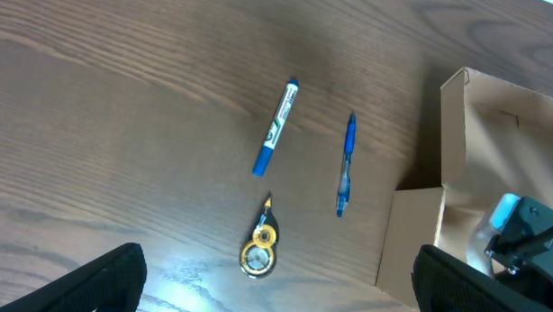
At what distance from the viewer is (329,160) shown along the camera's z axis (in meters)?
0.40

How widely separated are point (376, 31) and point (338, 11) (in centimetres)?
6.5

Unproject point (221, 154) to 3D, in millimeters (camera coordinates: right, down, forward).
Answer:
(-72, -2, 383)

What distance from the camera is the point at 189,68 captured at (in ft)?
1.29

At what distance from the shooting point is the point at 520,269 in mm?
223

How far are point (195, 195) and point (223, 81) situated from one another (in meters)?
0.16

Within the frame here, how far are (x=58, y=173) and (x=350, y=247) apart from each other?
0.38 m

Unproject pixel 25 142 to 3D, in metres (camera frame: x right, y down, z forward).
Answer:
(-0.305, -0.016, 0.352)

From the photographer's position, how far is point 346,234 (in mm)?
391

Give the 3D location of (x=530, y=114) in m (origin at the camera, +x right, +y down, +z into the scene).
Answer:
(0.313, -0.052, 0.357)

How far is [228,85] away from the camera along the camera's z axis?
398 mm

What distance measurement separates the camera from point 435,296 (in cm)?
8.3

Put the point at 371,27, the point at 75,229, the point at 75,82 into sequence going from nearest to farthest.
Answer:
the point at 75,229 → the point at 75,82 → the point at 371,27

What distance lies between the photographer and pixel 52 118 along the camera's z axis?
0.36m

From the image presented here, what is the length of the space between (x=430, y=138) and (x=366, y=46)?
0.17 m

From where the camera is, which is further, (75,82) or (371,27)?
(371,27)

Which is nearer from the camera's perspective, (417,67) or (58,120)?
(58,120)

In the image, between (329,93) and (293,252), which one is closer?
(293,252)

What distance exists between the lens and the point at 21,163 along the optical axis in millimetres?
348

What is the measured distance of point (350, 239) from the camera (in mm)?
391

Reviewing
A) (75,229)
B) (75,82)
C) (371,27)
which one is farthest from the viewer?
(371,27)

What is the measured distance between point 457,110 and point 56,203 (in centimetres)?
48.1

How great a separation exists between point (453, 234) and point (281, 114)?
0.28 meters
